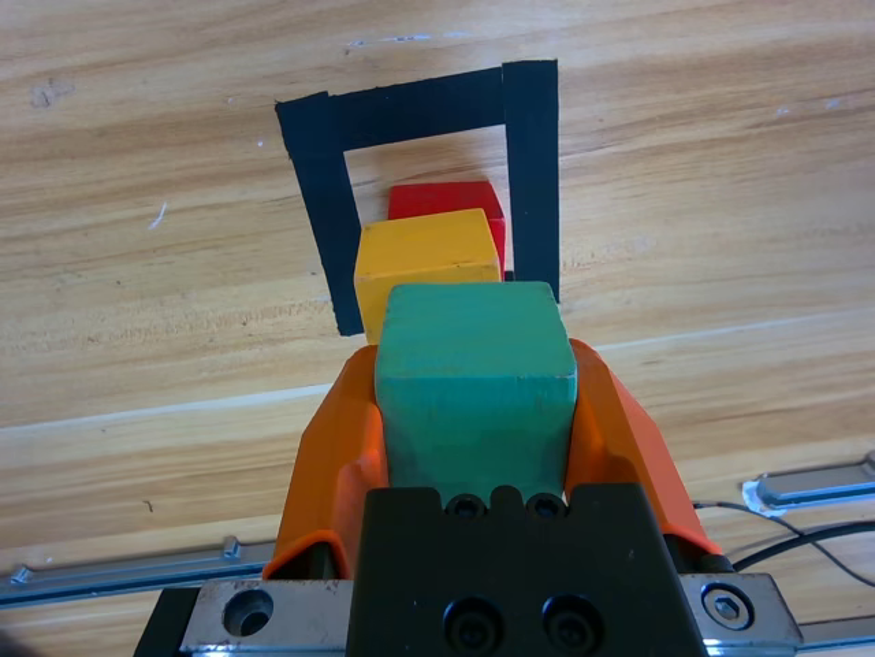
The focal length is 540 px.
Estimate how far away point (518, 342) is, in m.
0.116
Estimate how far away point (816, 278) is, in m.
0.246
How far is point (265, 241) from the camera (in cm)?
22.3
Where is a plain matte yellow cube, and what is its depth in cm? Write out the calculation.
Position in the image: (447, 247)
Edge pixels: (355, 288), (496, 253)
Apparent size = sqrt((496 - 355)**2 + (288 - 253)**2) = 145 px
Actual size ~ 4.0 cm
Distance = focal length * actual size / apparent size = 540 * 4.0 / 145 = 14.9 cm
